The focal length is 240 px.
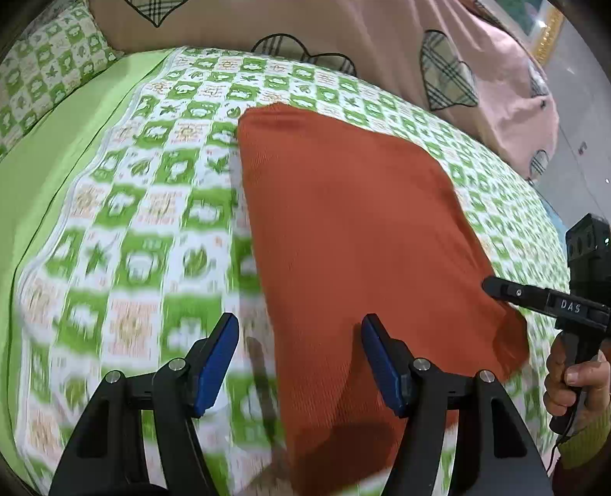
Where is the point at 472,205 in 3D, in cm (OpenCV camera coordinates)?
(28.5, -7.5, 32.9)

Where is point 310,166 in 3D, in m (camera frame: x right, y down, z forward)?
(0.004, -0.069, 0.196)

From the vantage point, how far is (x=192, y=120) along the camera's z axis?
0.736 feet

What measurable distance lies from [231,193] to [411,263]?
0.529ft

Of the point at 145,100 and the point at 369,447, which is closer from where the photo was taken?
the point at 369,447

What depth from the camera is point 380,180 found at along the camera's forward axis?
0.711 feet

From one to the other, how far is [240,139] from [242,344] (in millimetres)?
182

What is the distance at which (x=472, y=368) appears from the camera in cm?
13.9

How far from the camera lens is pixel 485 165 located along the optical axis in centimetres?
41.5

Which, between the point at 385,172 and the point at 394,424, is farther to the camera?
the point at 385,172

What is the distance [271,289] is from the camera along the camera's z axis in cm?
13.9

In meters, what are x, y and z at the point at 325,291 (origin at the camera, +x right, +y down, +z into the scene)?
(0.012, 0.025, 0.139)

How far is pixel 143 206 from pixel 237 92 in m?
0.209

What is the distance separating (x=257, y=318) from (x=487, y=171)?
55.7 cm

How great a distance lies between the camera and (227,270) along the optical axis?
162 mm

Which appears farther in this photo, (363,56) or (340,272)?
(363,56)

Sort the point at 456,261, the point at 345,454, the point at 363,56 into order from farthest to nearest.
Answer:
1. the point at 363,56
2. the point at 456,261
3. the point at 345,454

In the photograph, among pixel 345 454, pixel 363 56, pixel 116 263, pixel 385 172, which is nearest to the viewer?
pixel 345 454

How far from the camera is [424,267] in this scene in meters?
0.176

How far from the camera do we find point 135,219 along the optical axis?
0.509 ft

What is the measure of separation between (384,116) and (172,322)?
1.360 feet

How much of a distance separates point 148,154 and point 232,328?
0.655ft

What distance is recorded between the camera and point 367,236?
0.568 feet
